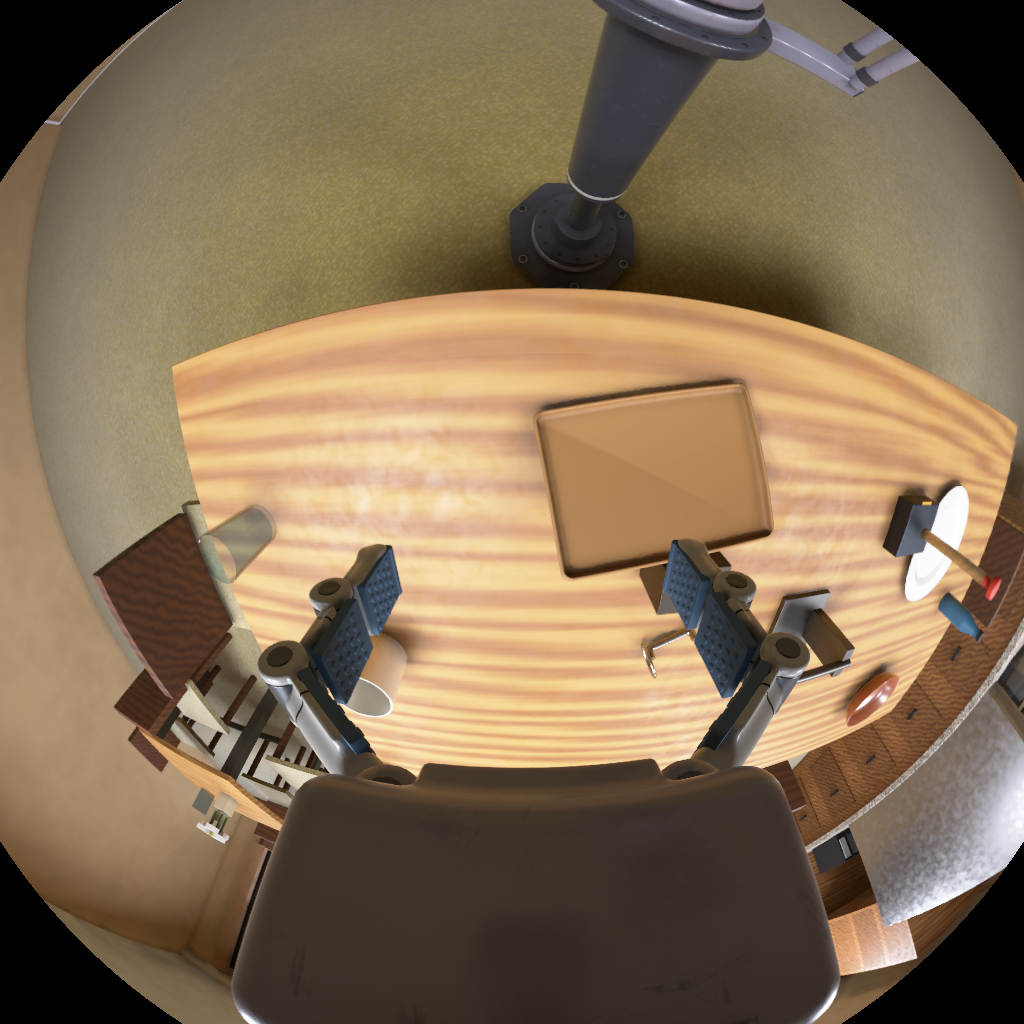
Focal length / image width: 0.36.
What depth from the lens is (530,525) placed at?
1.368 feet

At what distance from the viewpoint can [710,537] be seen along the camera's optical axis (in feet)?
1.124

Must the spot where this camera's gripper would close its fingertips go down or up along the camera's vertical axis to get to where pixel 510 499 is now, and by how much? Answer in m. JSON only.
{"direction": "up", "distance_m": 0.035}

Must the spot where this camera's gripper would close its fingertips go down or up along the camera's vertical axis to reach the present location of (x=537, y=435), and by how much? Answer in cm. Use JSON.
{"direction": "up", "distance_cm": 9.5}

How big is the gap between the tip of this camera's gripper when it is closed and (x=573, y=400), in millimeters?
263

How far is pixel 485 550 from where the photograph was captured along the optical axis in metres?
0.433

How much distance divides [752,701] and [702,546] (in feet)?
0.229

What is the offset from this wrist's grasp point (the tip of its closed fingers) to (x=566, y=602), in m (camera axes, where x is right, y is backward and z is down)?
(0.062, -0.323, 0.096)

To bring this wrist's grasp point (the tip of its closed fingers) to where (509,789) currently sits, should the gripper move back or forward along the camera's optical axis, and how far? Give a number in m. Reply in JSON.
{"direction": "back", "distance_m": 0.095}

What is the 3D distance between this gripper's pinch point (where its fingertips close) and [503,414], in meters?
0.259

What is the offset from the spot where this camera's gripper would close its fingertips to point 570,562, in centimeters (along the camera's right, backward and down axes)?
(5.0, -22.2, 2.9)

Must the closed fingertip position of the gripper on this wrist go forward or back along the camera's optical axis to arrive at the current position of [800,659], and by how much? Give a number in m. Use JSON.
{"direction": "back", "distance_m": 0.071}

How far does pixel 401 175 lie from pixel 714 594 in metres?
1.327

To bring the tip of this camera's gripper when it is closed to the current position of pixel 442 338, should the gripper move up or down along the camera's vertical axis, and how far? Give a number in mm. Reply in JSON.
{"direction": "up", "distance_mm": 195}

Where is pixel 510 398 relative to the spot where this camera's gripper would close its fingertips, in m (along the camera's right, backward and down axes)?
(-0.009, -0.221, -0.136)

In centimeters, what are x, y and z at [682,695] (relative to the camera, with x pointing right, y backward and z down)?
(30.2, -54.5, 32.5)

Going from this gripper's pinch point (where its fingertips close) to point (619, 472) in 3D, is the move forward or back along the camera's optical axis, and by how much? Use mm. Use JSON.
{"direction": "forward", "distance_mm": 214}

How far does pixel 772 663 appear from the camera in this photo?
70 mm

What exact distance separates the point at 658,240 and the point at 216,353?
114.7cm

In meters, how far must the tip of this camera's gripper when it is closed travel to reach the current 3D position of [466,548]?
0.302
